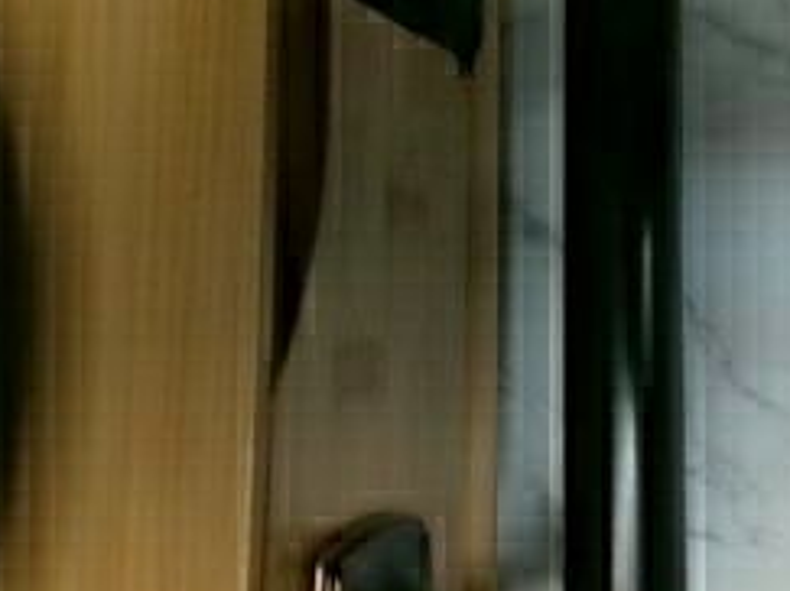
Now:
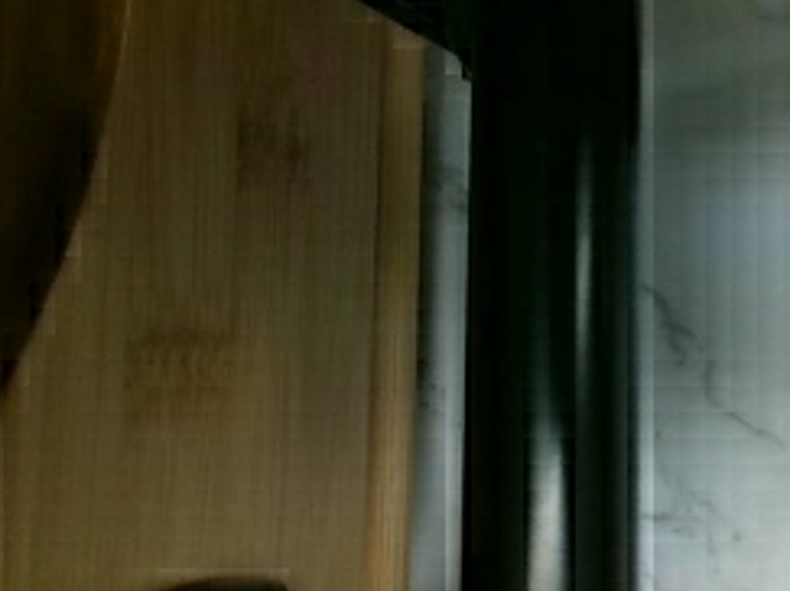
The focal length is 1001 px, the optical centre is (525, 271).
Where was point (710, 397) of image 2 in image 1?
[729, 378]
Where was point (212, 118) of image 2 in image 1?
[375, 187]
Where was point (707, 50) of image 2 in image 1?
[723, 105]
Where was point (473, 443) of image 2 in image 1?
[572, 413]
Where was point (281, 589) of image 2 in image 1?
[420, 522]
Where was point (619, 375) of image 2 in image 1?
[670, 366]
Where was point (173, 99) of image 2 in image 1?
[355, 178]
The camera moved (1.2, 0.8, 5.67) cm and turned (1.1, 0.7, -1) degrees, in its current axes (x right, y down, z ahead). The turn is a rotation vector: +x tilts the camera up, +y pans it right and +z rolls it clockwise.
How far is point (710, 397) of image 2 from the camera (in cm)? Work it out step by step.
Match in image 1: (729, 378)
Lens distortion: small
Corrected for the turn = (729, 378) rotated by (-1.1, -0.7, 1) degrees = (715, 401)
Disparity in x = 715 - 710 = 5 px, too small to triangulate
Depth ≈ 20.1 cm
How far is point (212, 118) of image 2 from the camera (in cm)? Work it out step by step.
Match in image 1: (375, 187)
Lens distortion: small
Corrected for the turn = (375, 187) rotated by (-1.1, -0.7, 1) degrees = (364, 203)
Disparity in x = 364 - 212 = 152 px
Pixels from centre = 364 - 525 = -161 px
Depth = (focal length · move right - pixels from centre · move ahead) / disparity = (1001 · 1.2 - (-161) · 5.67) / 152 = (1201.2 - (-912.87)) / 152 = 2114.07 / 152 = 13.9 cm
